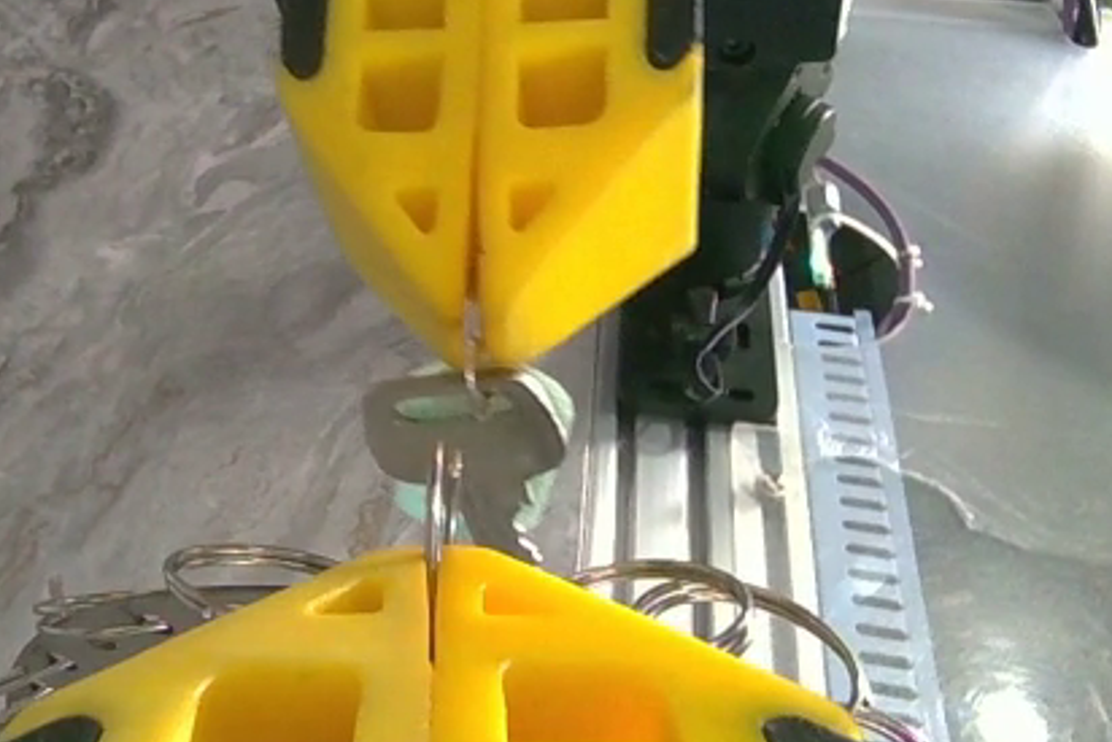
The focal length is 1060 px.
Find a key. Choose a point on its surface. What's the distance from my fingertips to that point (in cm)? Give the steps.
Where the fingertips would meet: pixel (427, 616), depth ≈ 9.3 cm
Key: pixel (511, 438), depth ≈ 12.6 cm
Ahead = object depth − fingertip depth = 12.6 − 9.3 = 3.3 cm
Right of the fingertips ≈ 1.0 cm
Down from the fingertips ≈ -0.9 cm
Total distance = √(ahead² + right² + down²) = √(3.3² + 1.0² + (-0.9)²) = 3.6 cm
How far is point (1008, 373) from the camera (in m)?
0.479
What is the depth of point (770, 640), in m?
0.389
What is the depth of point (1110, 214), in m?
0.557
